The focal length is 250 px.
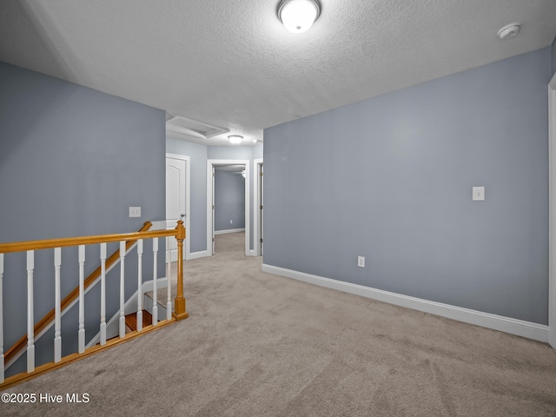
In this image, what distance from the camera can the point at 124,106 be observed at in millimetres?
3045

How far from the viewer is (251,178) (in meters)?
5.43

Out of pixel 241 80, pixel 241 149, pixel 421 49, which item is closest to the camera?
pixel 421 49

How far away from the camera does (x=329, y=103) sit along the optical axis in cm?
313

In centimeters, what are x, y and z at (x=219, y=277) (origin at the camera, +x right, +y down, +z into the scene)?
(-90, 106, 379)

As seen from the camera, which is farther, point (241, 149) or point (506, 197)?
point (241, 149)

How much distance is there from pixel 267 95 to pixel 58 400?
10.0 ft

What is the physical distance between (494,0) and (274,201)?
309cm

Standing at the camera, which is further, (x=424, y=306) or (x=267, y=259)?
(x=267, y=259)

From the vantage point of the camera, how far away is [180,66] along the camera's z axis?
7.61 ft

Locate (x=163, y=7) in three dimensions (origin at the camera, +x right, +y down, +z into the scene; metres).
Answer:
(-0.75, -1.32, 1.62)

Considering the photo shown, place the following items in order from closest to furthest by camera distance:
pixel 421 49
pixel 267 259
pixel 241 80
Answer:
pixel 421 49 < pixel 241 80 < pixel 267 259

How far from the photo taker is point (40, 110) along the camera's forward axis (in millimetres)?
2441

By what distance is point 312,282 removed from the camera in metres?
3.51

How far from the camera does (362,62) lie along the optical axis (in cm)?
224

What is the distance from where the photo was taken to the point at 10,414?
4.33ft

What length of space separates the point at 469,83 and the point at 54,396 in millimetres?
3965

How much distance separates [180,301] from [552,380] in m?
2.81

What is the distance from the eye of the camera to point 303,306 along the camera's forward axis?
2729 millimetres

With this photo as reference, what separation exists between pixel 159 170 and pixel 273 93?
1.85 meters

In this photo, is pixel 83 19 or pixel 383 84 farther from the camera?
pixel 383 84

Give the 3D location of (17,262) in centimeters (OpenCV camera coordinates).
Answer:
(-240, 50, 228)

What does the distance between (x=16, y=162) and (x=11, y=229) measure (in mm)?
633
